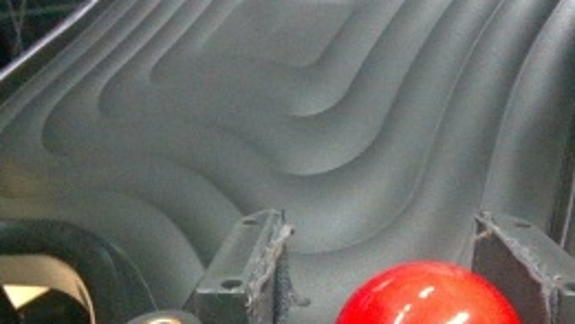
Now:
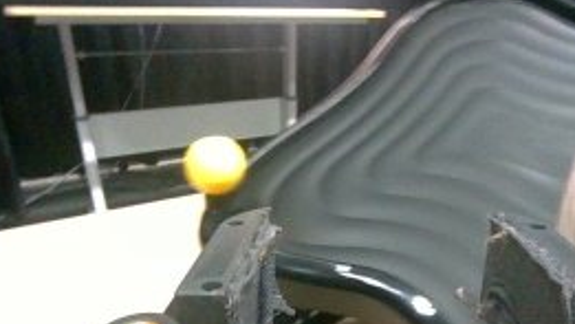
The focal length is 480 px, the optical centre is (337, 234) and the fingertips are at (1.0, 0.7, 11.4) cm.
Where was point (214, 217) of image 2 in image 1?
out of view
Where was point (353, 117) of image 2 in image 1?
[90, 44]
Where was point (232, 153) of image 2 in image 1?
out of view
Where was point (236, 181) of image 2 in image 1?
out of view
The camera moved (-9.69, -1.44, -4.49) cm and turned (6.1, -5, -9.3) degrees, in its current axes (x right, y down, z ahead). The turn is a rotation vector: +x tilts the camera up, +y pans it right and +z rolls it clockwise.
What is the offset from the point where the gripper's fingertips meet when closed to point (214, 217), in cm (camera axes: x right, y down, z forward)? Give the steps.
Match in image 1: out of view, so can't triangulate
Estimated depth ≈ 25.7 cm
Right of the camera = (x - centre x) · depth / focal length = (214 - 337) · 25.7 / 480 = -6.6 cm
Down from the camera = (y - centre y) · depth / focal length = (217 - 234) · 25.7 / 480 = -0.9 cm
Offset = (right, down, depth) - fingertips = (-6.6, -0.9, 25.7) - (1.0, 0.7, 11.4) = (-7.6, -1.6, 14.3) cm
Would closing now pinch that exact spot? no
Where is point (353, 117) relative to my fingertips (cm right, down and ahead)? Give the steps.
Match in image 1: (90, 44)
Lens distortion: small
Without the rotation = (90, 44) rotated by (-6.1, 5, 9.3) degrees = (176, 75)
Parallax in x = 176 - 353 = -177 px
Pixels from centre = 176 - 337 = -161 px
Depth = (focal length · move right - pixels from centre · move ahead) / parallax = (480 · (-9.69) - (-161) · (-4.49)) / (-177) = (-4651.2 - 722.89) / (-177) = -5374.09 / (-177) = 30.4 cm
Right of the camera = (x - centre x) · depth / focal length = (353 - 337) · 30.4 / 480 = 1.0 cm
Down from the camera = (y - centre y) · depth / focal length = (117 - 234) · 30.4 / 480 = -7.4 cm
Offset = (right, down, depth) - fingertips = (1.0, -7.4, 30.4) - (1.0, 0.7, 11.4) = (0.0, -8.1, 19.0) cm
Would closing now pinch that exact spot? no
